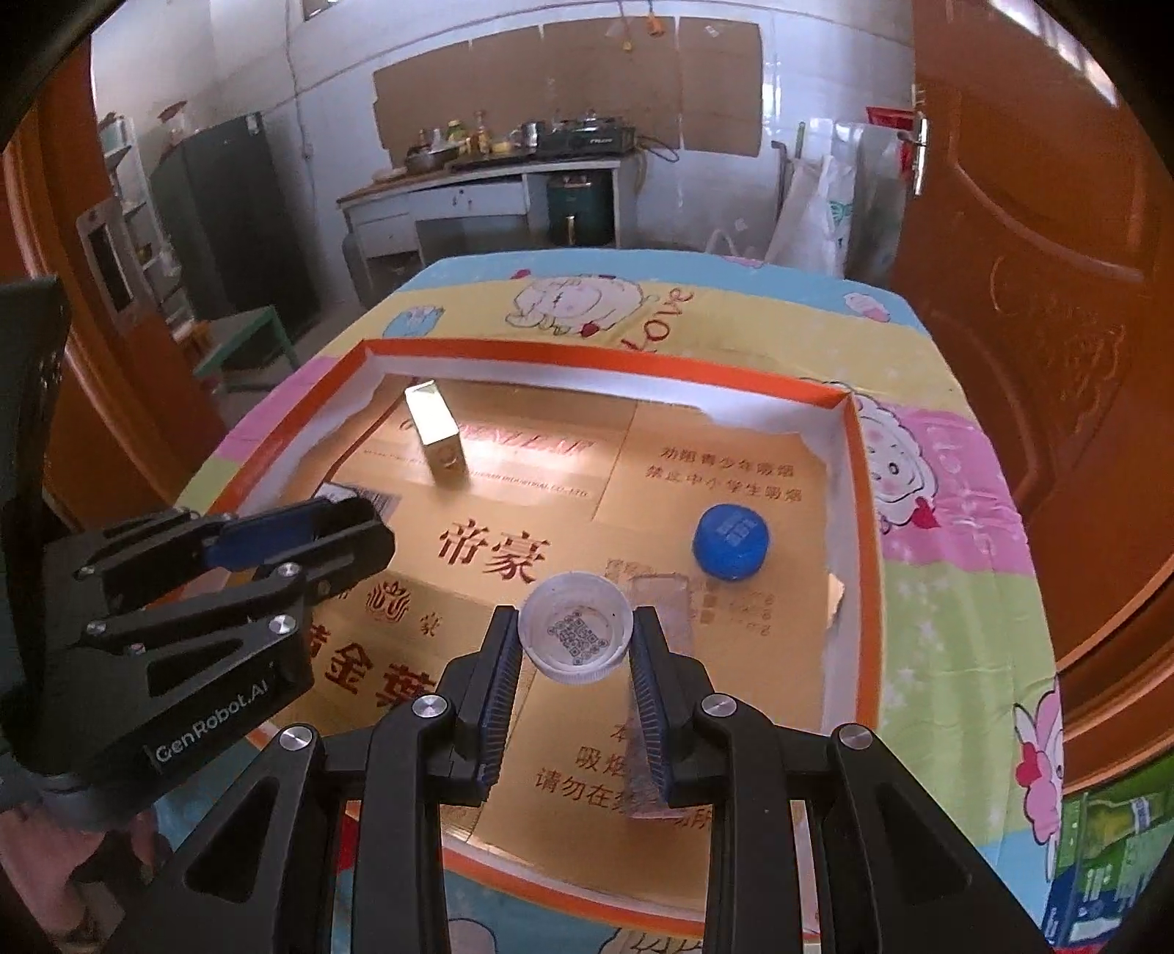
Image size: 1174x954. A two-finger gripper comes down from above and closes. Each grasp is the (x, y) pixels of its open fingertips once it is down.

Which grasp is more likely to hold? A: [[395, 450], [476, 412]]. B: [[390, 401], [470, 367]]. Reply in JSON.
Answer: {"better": "A", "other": "misses"}

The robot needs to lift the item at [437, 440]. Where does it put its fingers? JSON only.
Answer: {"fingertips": [[401, 443], [470, 415]]}

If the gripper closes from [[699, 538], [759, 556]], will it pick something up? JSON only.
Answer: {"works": false, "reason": "too_narrow"}

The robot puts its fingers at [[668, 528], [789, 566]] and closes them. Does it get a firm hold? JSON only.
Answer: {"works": true}

